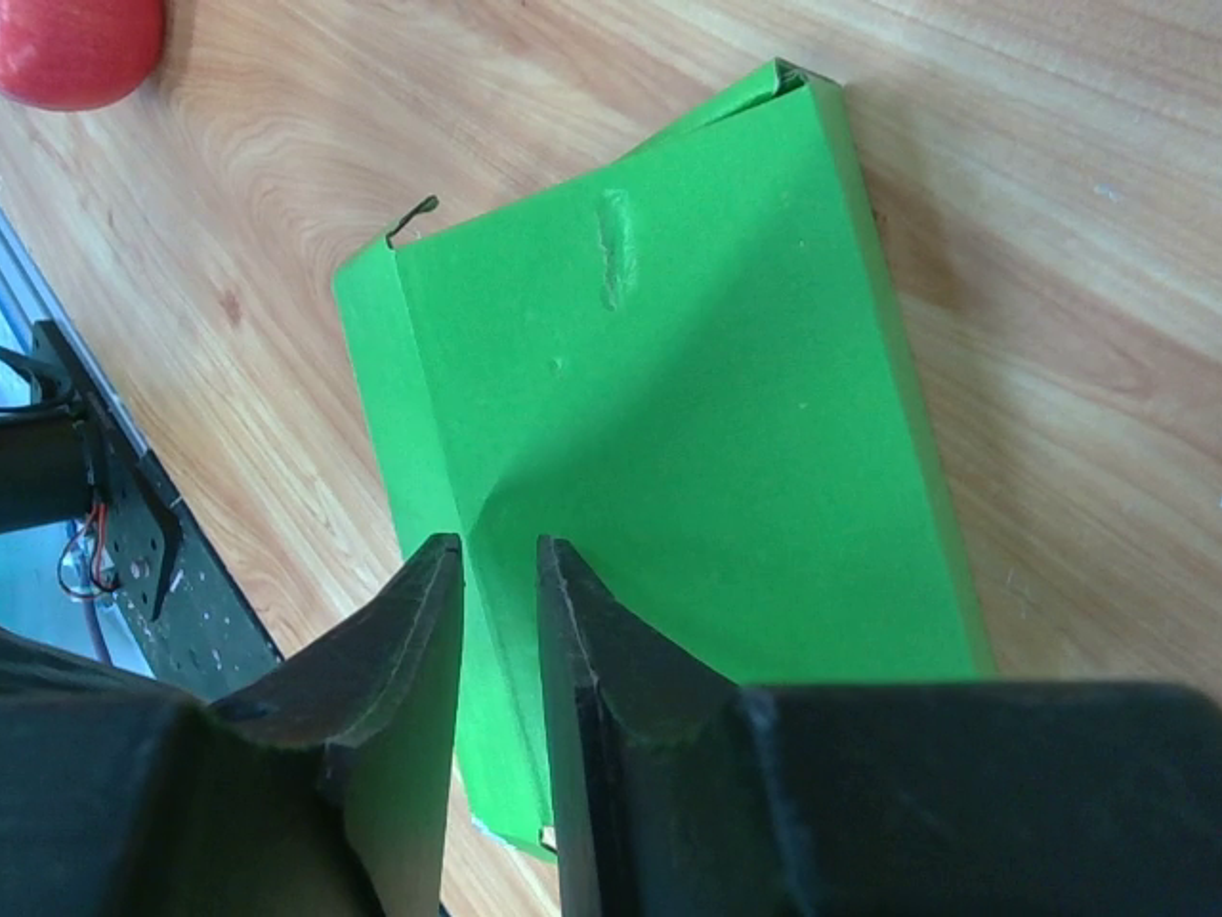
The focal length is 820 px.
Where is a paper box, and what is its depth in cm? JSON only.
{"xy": [699, 423], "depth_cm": 13.8}
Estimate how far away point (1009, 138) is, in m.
0.133
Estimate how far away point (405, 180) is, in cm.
24.3
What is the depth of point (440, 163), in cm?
23.1
